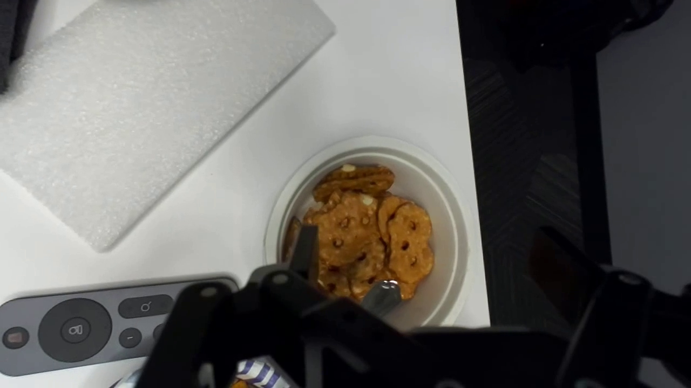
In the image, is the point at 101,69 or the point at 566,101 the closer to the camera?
the point at 101,69

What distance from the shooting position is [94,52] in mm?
253

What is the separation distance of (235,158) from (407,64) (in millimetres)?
170

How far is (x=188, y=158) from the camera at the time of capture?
27.4cm

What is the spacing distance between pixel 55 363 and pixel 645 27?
1.667 m

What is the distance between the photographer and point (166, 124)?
0.881 feet

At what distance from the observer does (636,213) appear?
4.244 ft

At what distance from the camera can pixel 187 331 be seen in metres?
0.092

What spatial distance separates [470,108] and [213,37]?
3.956 feet

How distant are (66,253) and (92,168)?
2.22 inches

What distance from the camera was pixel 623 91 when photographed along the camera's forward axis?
4.409 feet

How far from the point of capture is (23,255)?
24.4 centimetres

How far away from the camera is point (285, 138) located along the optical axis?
0.305 m

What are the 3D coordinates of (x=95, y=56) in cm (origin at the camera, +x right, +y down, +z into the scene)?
(-16.2, -8.9, 25.3)

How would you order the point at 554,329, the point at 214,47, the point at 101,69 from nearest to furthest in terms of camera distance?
1. the point at 101,69
2. the point at 214,47
3. the point at 554,329

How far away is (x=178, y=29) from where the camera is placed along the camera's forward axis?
0.273 metres

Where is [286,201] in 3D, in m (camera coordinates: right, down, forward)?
(-0.038, 0.004, 0.243)

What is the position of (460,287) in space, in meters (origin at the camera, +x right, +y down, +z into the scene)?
(0.081, 0.067, 0.287)

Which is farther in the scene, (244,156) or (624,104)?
(624,104)

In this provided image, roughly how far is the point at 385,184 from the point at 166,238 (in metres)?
0.159

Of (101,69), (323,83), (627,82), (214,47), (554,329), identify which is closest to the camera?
(101,69)

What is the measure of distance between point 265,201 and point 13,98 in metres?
0.163

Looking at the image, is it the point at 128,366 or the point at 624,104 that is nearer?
the point at 128,366
